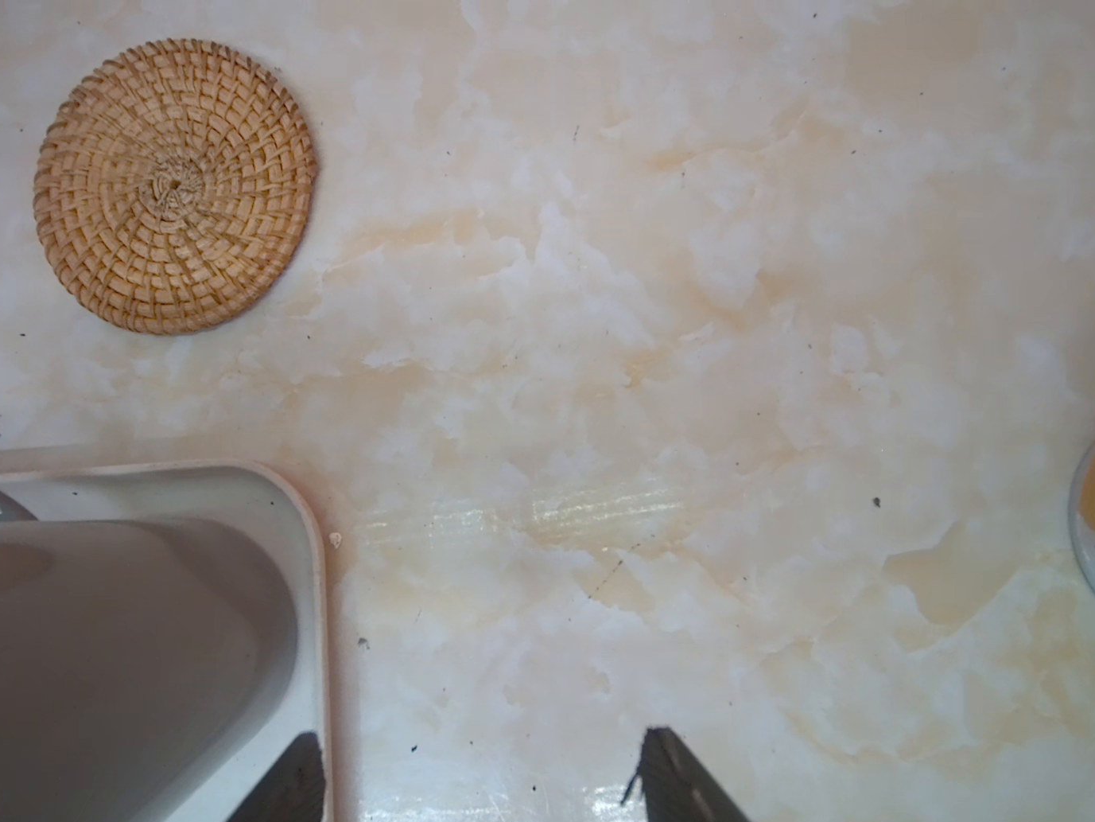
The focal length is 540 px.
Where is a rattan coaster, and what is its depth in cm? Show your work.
Location: (174, 181)
Edge pixels: (106, 320), (239, 53)
Span in the image = √((239 − 106)² + (320 − 53)²) = 298 px
Real span ≈ 10.7 cm
Depth = focal length × real span ÷ span in the image = 540 × 10.7 ÷ 298 = 19.4 cm
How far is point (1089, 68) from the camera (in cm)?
19.4
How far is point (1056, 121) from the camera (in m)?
0.192
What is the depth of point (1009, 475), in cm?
18.2
